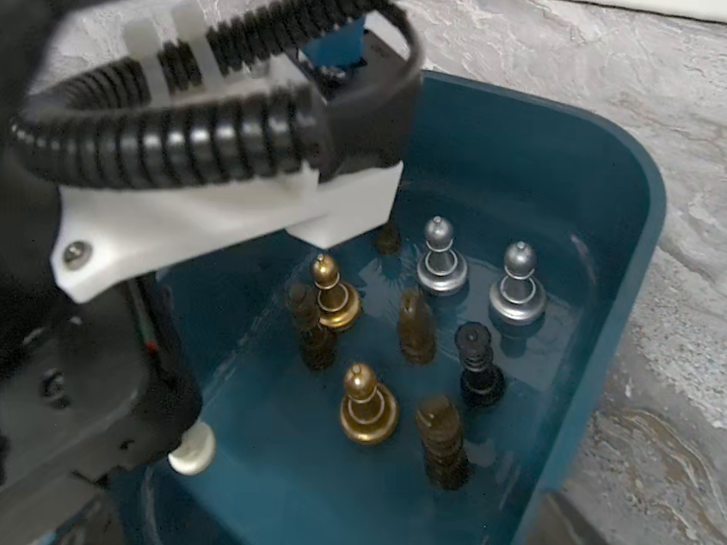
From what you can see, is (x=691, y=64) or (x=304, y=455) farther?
(x=691, y=64)

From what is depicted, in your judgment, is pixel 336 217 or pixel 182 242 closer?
pixel 182 242

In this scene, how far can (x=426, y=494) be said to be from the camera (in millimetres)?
239

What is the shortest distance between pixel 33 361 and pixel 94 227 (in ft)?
0.089

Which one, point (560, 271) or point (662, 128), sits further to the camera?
point (662, 128)

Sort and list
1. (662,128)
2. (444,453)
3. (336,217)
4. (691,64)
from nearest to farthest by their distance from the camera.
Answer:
(336,217), (444,453), (662,128), (691,64)

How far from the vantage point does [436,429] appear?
20.3cm

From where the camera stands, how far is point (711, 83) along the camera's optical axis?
1.127 ft

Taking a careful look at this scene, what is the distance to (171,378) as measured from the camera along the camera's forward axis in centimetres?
12.0

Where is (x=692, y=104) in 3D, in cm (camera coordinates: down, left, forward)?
(-9.2, -18.9, 33.7)

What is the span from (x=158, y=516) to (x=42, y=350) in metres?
0.156

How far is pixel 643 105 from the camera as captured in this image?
343 mm

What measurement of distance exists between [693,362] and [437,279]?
0.110m

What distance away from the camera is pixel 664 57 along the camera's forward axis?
36.3 cm

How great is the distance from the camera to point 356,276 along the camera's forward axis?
30.2 centimetres

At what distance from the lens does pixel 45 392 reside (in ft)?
0.362

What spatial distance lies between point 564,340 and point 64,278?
0.212 meters

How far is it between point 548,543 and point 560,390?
16.1 centimetres

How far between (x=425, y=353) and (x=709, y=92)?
23.1 centimetres

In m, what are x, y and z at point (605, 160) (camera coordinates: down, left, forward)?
(-0.047, -0.104, 0.252)

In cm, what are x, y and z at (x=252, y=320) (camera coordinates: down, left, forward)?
(2.1, 5.7, 29.1)

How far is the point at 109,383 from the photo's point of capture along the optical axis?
4.27 inches

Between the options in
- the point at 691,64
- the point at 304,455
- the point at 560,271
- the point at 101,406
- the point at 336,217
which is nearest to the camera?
the point at 101,406
